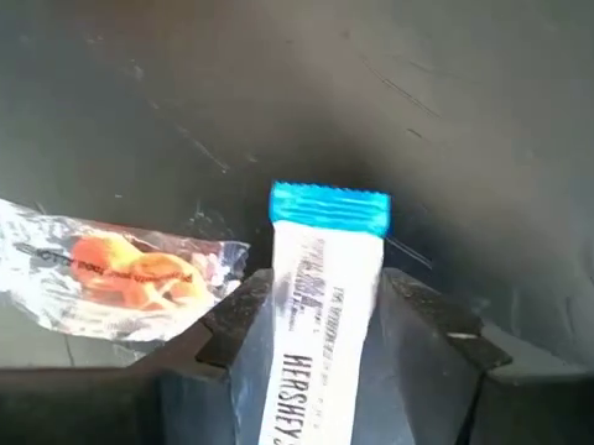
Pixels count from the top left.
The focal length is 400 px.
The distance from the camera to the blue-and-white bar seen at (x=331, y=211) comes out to 4.1 inches.
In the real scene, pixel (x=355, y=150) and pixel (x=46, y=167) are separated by 3.9 inches, point to point.
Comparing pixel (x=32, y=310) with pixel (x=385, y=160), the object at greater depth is pixel (x=32, y=310).
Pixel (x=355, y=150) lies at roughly 4.6 inches from the camera.
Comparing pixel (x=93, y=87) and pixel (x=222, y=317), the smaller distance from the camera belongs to pixel (x=222, y=317).
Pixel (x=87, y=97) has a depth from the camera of 4.9 inches.
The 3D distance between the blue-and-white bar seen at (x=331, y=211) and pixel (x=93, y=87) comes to 3.3 inches.
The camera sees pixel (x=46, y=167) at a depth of 5.1 inches.
